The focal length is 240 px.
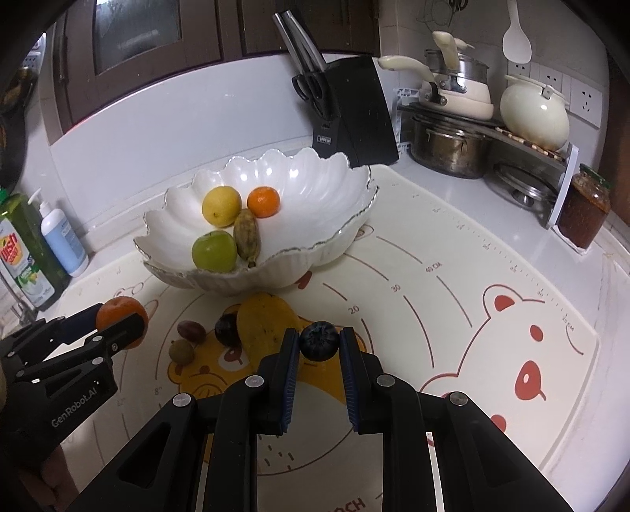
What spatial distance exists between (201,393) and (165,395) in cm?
3.8

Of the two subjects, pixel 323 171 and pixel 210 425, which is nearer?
pixel 210 425

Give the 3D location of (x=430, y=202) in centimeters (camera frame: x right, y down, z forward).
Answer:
(17.8, -10.9, 34.6)

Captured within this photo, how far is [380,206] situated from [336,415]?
0.28 metres

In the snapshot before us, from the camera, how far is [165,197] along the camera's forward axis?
283 mm

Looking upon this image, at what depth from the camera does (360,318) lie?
0.684 feet

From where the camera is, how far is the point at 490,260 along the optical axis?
0.24 metres

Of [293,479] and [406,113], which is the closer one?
[293,479]

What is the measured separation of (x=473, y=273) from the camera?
233mm

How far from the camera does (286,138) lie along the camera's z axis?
0.44 meters

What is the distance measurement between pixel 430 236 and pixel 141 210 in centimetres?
48.5

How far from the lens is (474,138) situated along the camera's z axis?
353 millimetres

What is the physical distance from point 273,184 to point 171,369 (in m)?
0.29

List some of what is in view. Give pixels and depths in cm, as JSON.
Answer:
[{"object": "small dark blueberry", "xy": [319, 340], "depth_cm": 11.6}, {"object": "mango", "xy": [264, 323], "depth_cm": 16.9}, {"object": "small browned banana", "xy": [247, 236], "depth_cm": 25.3}, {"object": "dark plum", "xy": [227, 331], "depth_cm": 18.3}]

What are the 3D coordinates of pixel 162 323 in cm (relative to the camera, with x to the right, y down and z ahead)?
(-16.4, 5.5, 21.4)

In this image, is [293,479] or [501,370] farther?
[501,370]

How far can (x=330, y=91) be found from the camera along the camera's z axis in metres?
0.30

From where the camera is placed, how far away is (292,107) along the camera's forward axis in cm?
40.1
